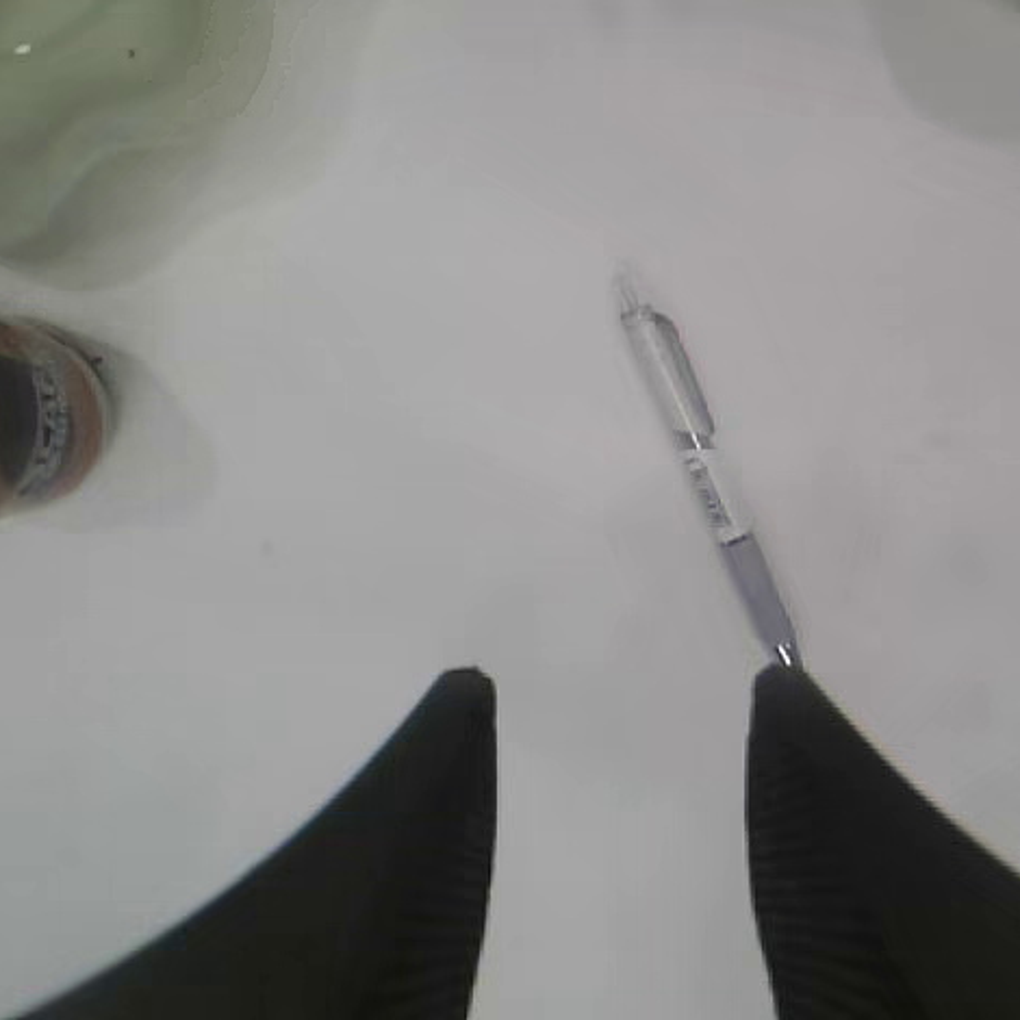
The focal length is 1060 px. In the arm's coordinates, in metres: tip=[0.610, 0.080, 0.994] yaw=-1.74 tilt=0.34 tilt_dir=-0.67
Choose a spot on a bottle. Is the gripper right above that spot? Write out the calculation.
Bottle: pixel (7, 396)
Where the gripper would land: (496, 507)
Gap right in the picture ≈ -0.118 m
Gap up in the picture ≈ 0.036 m
Picture right, in the arm's axes = (cos(yaw), sin(yaw)) = (cos(-1.74), sin(-1.74)) = (-0.168, -0.986)
Picture up, in the arm's axes = (-sin(yaw), cos(yaw)) = (0.986, -0.168)
Move = gap right × picture right + gap up × picture up = -0.118 × (-0.168, -0.986) + 0.036 × (0.986, -0.168) = (0.055, 0.110) m
Target = tip + move = (0.610, 0.080) + (0.055, 0.110) = (0.665, 0.190) m
Distance to move = √(0.055² + 0.110²) = 0.123 m
Lined up (within 0.02 m)? 0.123 ≥ 0.02, so no
